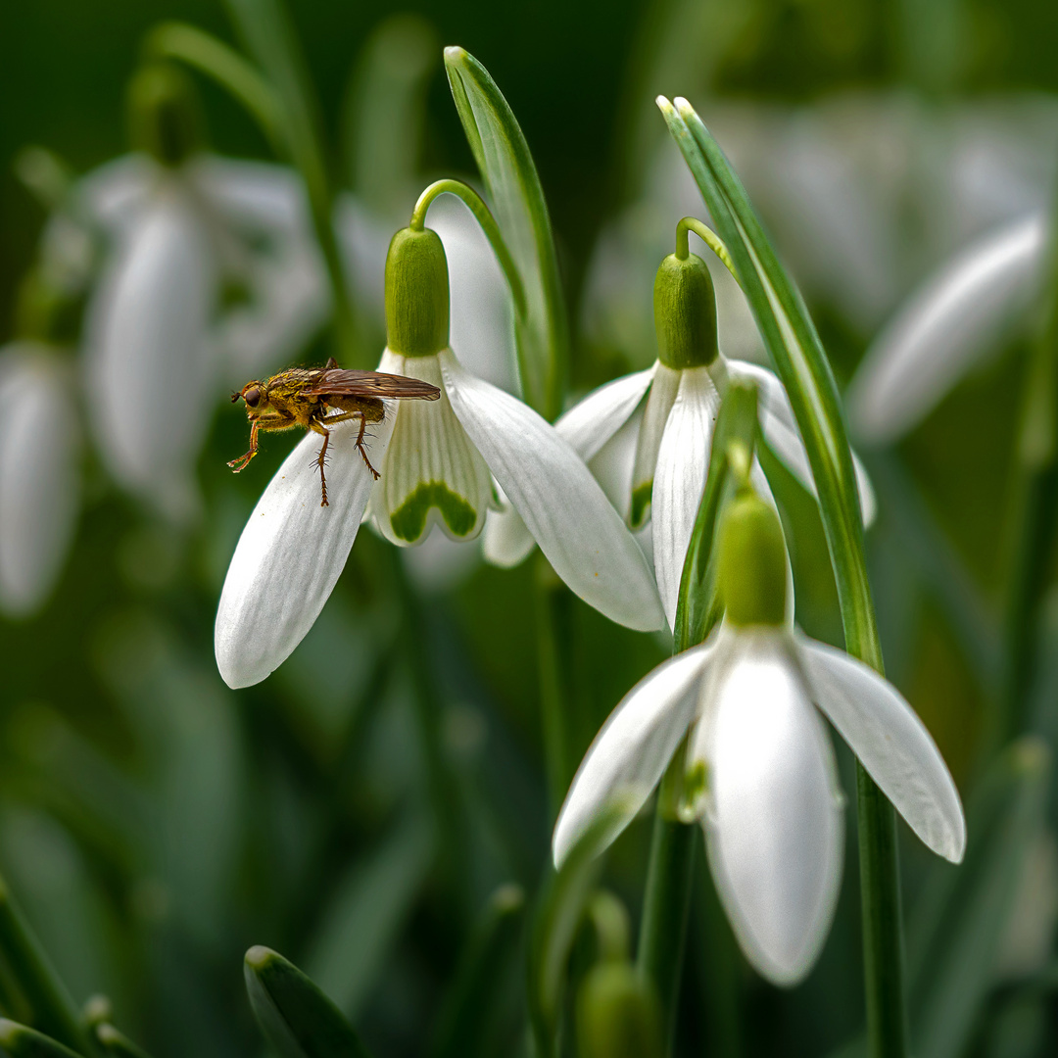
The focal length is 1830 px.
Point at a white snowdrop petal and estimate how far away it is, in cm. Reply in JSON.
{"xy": [770, 807], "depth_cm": 8.1}
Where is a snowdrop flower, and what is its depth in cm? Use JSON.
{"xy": [764, 753], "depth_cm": 8.2}
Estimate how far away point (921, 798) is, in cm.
8.5
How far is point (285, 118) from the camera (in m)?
0.131
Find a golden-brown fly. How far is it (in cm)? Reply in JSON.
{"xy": [320, 401], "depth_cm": 9.9}
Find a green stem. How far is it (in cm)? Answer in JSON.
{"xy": [553, 680], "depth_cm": 11.0}
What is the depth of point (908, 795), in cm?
8.5
